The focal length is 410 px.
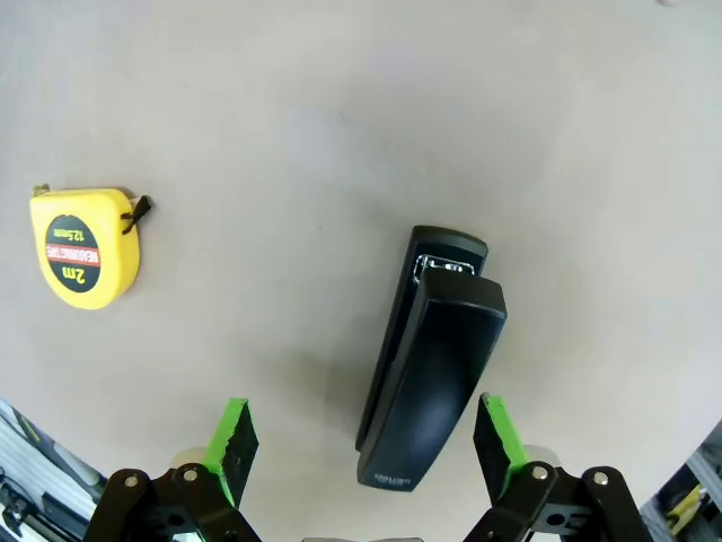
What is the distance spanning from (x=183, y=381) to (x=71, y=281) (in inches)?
3.14

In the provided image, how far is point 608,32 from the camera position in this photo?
134mm

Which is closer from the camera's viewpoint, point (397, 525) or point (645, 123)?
point (645, 123)

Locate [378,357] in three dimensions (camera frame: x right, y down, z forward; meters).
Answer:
(0.008, 0.035, 0.190)

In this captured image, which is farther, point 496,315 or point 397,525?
point 397,525

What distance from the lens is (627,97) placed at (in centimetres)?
14.3

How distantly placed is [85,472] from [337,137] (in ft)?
1.64

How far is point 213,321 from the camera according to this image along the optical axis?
0.624ft

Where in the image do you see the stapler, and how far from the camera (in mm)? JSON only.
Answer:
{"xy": [436, 360], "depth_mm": 131}

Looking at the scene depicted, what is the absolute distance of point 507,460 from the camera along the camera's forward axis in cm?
10.0

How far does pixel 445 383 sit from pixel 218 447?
0.250 ft

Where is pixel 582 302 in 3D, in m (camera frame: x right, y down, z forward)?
(0.105, 0.010, 0.176)

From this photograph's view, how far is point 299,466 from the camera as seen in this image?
21.8 cm

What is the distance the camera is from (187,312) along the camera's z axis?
0.19 metres

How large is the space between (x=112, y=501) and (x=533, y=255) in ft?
0.58

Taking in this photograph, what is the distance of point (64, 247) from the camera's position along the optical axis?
0.519ft

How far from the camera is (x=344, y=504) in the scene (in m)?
0.23

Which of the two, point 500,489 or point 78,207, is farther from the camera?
point 78,207
